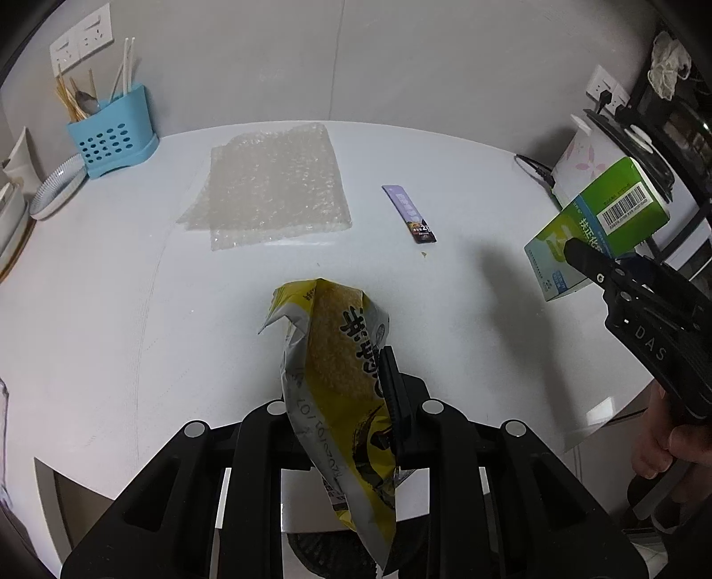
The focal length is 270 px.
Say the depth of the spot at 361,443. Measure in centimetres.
The camera is 6.8 centimetres from the spot at 361,443.
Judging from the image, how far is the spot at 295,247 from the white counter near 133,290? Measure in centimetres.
I'd say 18.6 centimetres.
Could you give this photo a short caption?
A black gripper holds a crinkled snack packet over a white tabletop while another gripper holds a box at the right.
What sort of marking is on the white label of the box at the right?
It has a barcode made of black vertical lines.
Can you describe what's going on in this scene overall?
Two black grippers are working over a white table set against a grey wall, one holding a yellow and silver packet and the other a green and blue box. A sheet of clear bubble wrap and a slim purple and brown packet lie on the table. A blue holder with utensils stands at the back left, and a pale appliance with a dark lid is at the right.
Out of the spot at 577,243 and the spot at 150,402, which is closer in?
The spot at 577,243.
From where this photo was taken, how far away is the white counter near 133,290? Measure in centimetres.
22.1 centimetres from the camera.
